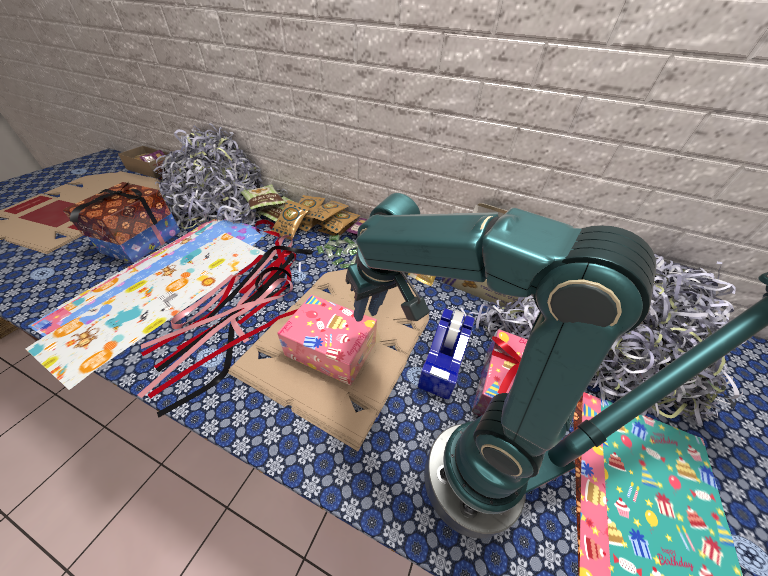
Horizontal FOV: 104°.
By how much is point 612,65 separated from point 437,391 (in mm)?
690

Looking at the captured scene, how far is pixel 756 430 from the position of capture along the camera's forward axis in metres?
0.574

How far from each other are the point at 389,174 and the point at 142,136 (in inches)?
43.36

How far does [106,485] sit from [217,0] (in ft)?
5.128

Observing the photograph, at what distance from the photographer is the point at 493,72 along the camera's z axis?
24.84 inches

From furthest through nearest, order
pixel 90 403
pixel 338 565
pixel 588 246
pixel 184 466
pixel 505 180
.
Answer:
pixel 90 403 > pixel 184 466 > pixel 338 565 > pixel 505 180 > pixel 588 246

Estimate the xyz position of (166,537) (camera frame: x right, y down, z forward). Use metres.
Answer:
(-0.701, 0.804, 0.965)

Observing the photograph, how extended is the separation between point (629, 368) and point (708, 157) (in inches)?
17.16

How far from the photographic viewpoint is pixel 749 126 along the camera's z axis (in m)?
0.531

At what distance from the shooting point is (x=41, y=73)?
1239 millimetres

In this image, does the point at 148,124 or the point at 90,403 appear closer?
the point at 148,124

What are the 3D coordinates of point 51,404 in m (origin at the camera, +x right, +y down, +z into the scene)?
(-1.382, 0.484, 1.245)

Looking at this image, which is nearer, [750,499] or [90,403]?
[750,499]

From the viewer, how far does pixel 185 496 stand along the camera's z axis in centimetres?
104.4

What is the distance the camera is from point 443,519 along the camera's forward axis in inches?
17.57

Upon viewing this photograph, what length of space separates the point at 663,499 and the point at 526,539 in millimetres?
247

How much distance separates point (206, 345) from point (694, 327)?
99.7 centimetres

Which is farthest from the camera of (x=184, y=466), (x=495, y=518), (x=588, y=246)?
(x=184, y=466)

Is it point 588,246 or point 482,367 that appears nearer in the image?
point 588,246

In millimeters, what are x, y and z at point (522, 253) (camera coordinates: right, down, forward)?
(88, -22, 190)

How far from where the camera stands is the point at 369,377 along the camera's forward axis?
60.5 centimetres

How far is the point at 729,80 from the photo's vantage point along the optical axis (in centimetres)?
50.8

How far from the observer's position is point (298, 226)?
949 millimetres
